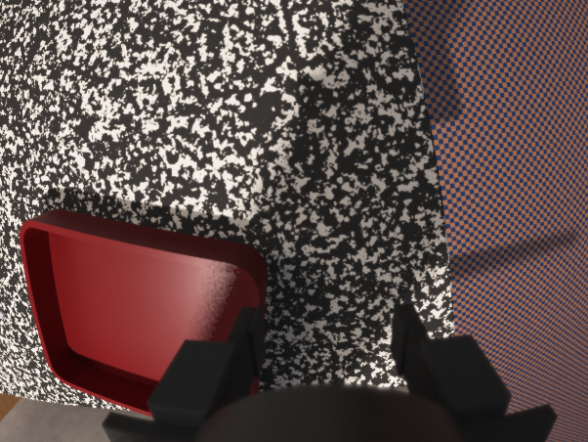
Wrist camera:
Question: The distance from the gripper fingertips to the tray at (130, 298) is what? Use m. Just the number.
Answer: 0.182

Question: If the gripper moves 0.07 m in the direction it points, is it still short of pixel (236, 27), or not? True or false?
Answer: True.

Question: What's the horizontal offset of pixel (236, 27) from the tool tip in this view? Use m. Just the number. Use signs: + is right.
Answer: -0.054

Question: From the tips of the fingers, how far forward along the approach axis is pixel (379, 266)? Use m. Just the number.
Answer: 0.097

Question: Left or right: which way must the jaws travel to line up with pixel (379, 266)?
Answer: right

